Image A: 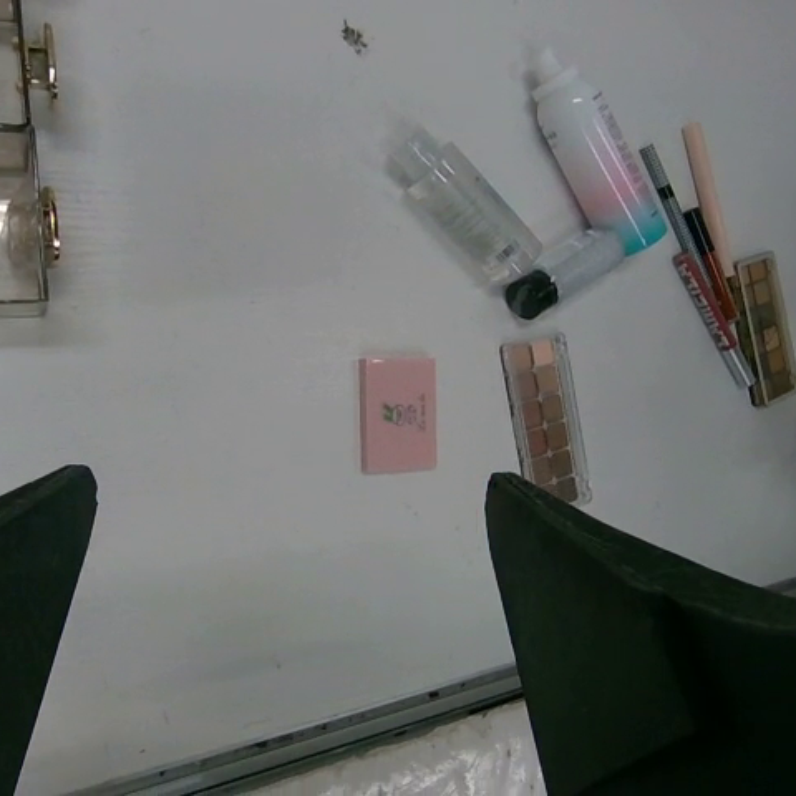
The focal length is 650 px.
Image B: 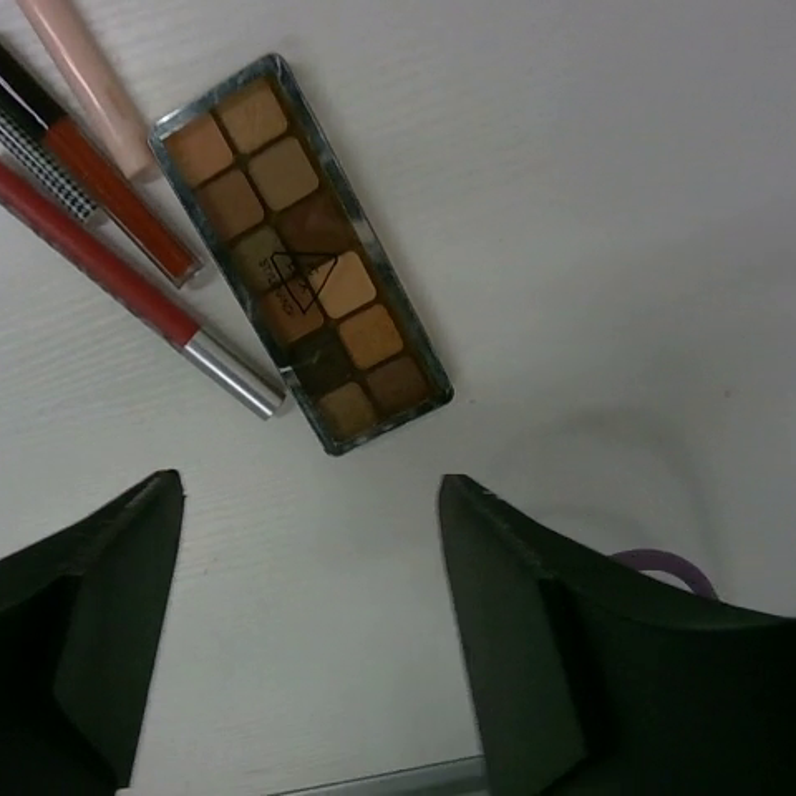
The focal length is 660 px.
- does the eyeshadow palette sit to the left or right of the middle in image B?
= left
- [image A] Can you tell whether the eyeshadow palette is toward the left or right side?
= right
